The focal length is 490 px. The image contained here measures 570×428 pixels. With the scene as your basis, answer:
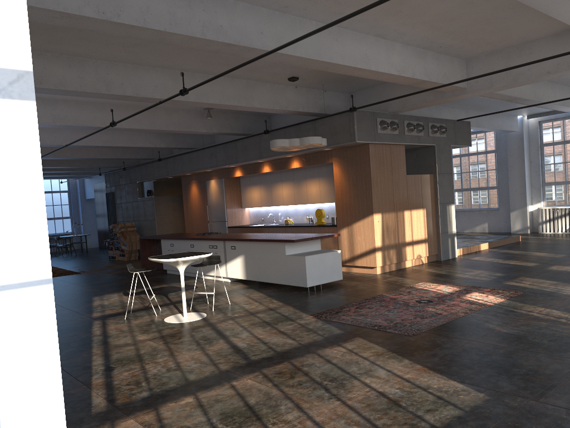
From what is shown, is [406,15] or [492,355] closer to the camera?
[492,355]

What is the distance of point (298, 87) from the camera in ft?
33.2

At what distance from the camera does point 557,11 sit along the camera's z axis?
5317 millimetres

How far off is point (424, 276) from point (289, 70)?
4639mm

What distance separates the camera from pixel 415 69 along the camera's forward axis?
794 centimetres

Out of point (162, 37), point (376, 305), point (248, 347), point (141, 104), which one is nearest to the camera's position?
point (162, 37)

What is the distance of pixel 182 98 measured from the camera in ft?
27.5

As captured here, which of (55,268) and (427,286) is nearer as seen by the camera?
(427,286)

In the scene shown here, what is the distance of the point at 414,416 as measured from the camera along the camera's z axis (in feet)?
11.8

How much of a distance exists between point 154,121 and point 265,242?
4092 millimetres

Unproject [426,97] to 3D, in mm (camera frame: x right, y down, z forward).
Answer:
(2353, -2486, 9620)

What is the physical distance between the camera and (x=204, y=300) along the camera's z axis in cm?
869

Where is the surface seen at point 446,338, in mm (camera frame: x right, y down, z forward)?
(1550, 1256, 5447)

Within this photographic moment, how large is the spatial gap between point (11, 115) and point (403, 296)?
22.4ft

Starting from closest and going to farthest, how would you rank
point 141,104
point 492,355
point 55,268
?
1. point 492,355
2. point 141,104
3. point 55,268

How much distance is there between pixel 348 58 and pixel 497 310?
3987 mm

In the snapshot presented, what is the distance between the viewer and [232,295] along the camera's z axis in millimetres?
9030

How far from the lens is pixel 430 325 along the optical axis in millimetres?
6030

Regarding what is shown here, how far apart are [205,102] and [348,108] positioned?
3.66m

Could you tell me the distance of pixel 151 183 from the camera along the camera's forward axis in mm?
16984

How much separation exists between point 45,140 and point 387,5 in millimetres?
9682

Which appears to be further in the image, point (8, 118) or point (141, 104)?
point (141, 104)

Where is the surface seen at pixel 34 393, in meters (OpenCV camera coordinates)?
(-0.91, 0.57, 1.66)
